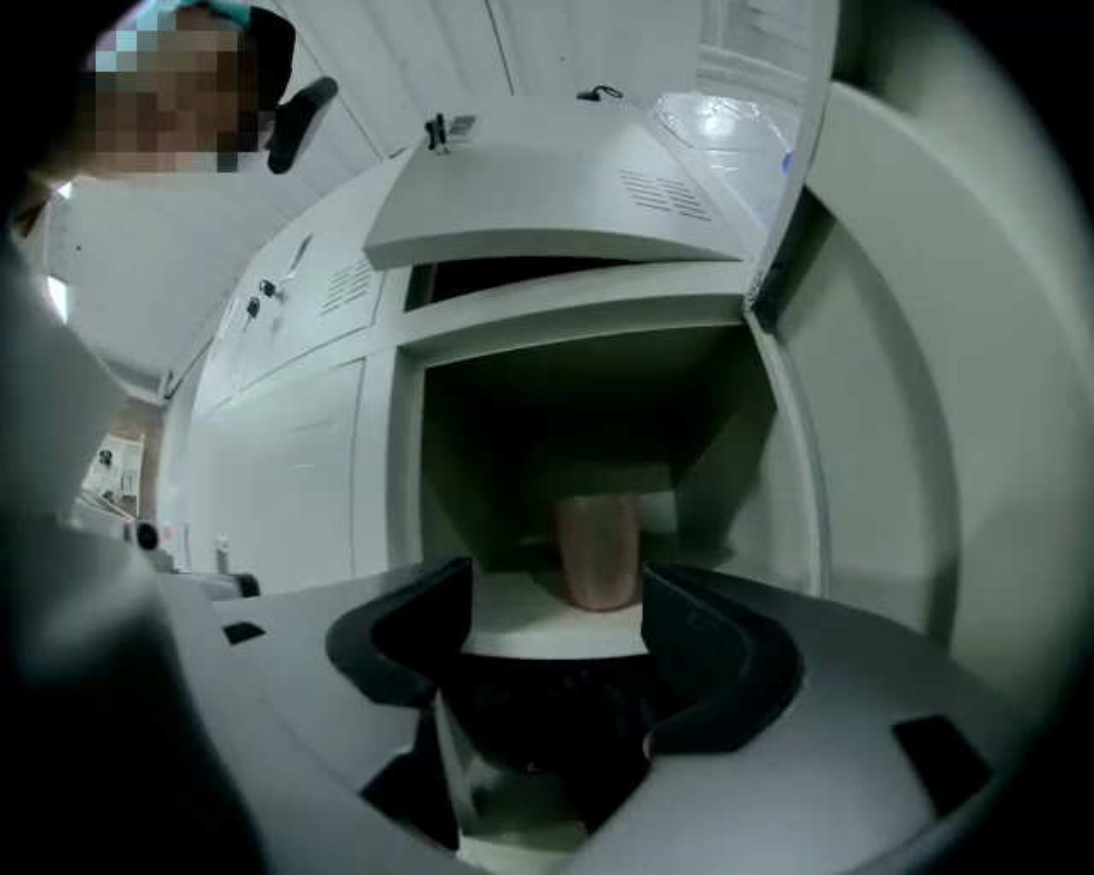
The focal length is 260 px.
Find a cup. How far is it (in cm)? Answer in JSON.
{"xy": [599, 552], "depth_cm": 19.1}
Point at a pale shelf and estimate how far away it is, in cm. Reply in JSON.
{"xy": [511, 607], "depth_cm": 20.5}
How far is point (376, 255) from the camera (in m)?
0.12
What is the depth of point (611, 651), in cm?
14.4
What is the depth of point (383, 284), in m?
0.18
